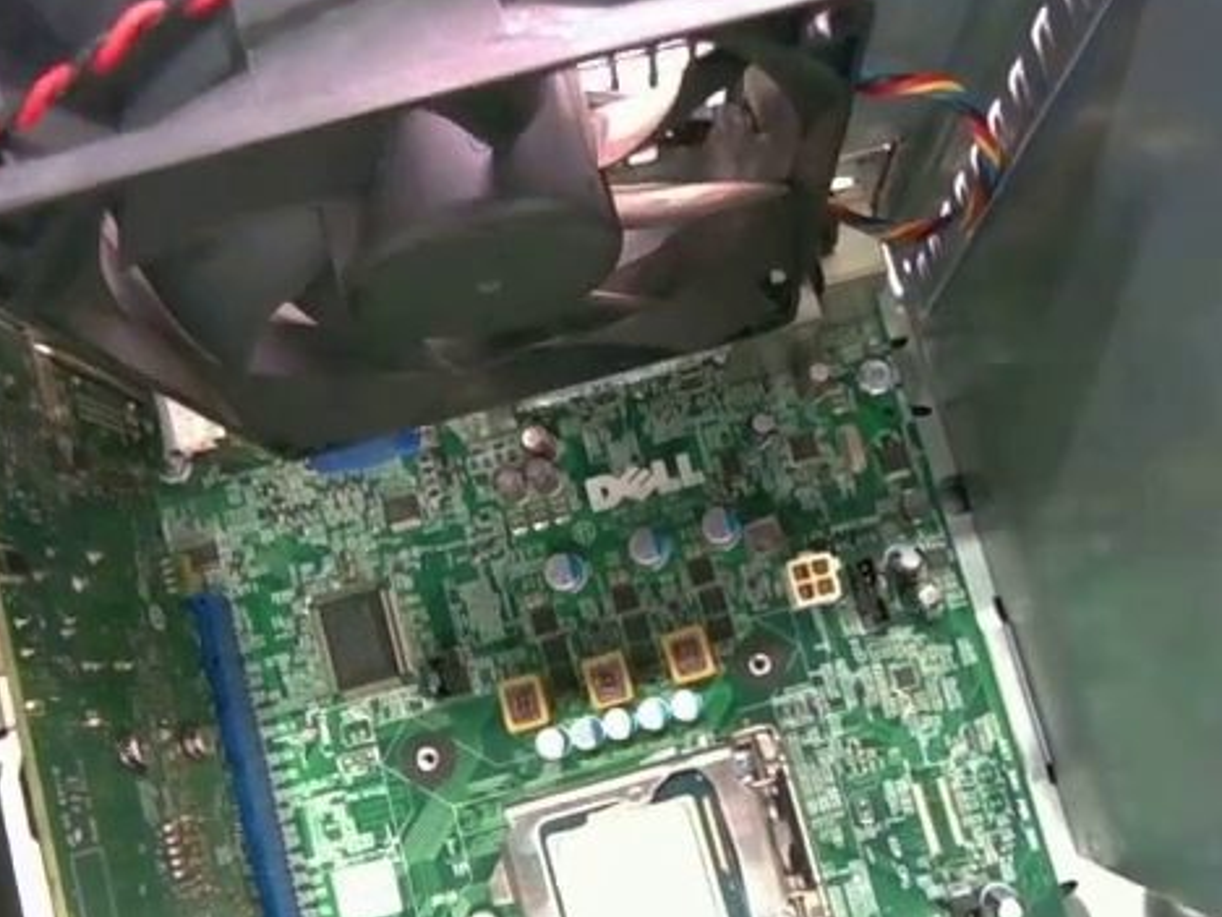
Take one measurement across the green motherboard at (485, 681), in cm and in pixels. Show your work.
Physical size ≈ 18.1 cm
Endpoints: (28, 771), (964, 588)
Size in pixels = √((964 − 28)² + (771 − 588)²) = 954 px
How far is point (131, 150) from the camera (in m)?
0.091
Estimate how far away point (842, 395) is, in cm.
23.9
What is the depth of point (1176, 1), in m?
0.116
